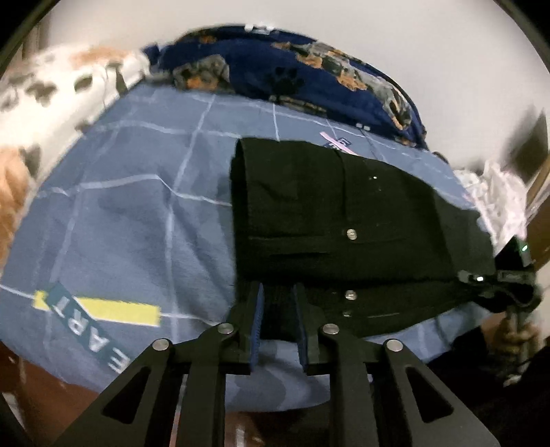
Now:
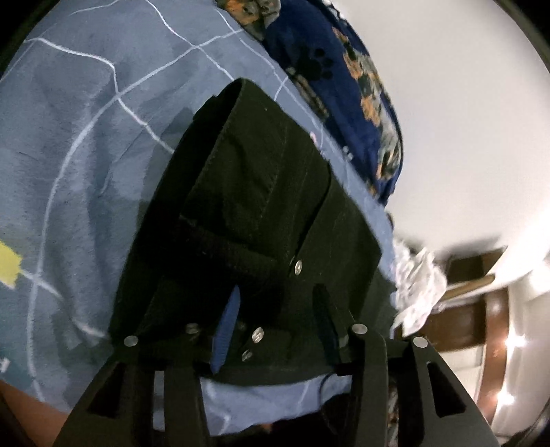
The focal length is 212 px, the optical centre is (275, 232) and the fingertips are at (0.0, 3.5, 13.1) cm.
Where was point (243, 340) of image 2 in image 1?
[342, 301]
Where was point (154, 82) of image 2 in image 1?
[190, 171]
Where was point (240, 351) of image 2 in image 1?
[341, 311]
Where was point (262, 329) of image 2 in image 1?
[351, 290]
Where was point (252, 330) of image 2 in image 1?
[344, 293]
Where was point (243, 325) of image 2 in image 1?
[334, 291]
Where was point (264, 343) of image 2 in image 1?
[363, 298]
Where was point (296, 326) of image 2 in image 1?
[383, 279]
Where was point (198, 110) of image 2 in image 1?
[229, 172]
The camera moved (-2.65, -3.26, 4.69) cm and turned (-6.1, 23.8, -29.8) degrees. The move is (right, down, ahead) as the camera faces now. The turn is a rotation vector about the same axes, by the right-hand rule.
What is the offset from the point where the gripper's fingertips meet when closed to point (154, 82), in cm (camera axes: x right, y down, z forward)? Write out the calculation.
Match in image 1: (190, 171)
Lens distortion: too large to triangulate
Depth by eye ≈ 11.1 cm
Right of the camera ≈ -9.2 cm
Down from the camera ≈ -11.4 cm
Offset = (right, down, depth) - fingertips = (-9.2, -11.4, 11.1) - (0.0, 3.5, 13.1) = (-9.2, -14.9, -2.0) cm
Between the fingers? no
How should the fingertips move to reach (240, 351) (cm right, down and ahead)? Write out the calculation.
Match in image 1: (341, 311)
Lens distortion: too large to triangulate
Depth by eye ≈ 12.6 cm
Right of the camera ≈ -2.4 cm
Down from the camera ≈ 8.1 cm
Offset = (right, down, depth) - fingertips = (-2.4, 8.1, 12.6) - (0.0, 3.5, 13.1) = (-2.4, 4.6, -0.5) cm
Between the fingers? no
